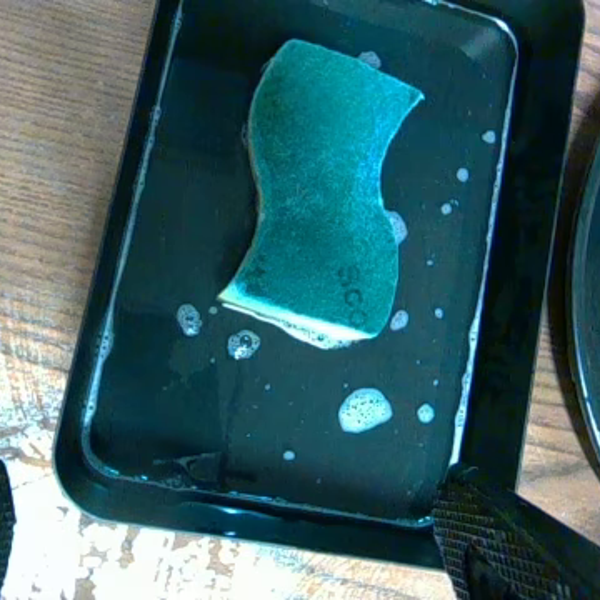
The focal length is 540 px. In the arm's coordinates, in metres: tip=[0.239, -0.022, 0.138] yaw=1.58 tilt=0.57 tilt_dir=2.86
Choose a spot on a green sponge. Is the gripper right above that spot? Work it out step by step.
Green sponge: pixel (330, 190)
Where the gripper would land: (164, 407)
Error right in the image ≈ 0.065 m
Error up in the image ≈ 0.091 m
Image right, in the arm's axes = (cos(yaw), sin(yaw)) = (cos(1.58), sin(1.58)) = (-0.009, 1.000)
Image up, in the arm's axes = (-sin(yaw), cos(yaw)) = (-1.000, -0.009)
Move = error right × image right + error up × image up = 0.065 × (-0.009, 1.000) + 0.091 × (-1.000, -0.009) = (-0.092, 0.064) m
New position = tip + move = (0.239, -0.022) + (-0.092, 0.064) = (0.147, 0.042) m
Length of the move = √((-0.092)² + 0.064²) = 0.112 m
Lined up (within 0.02 m)? 0.112 ≥ 0.02, so no
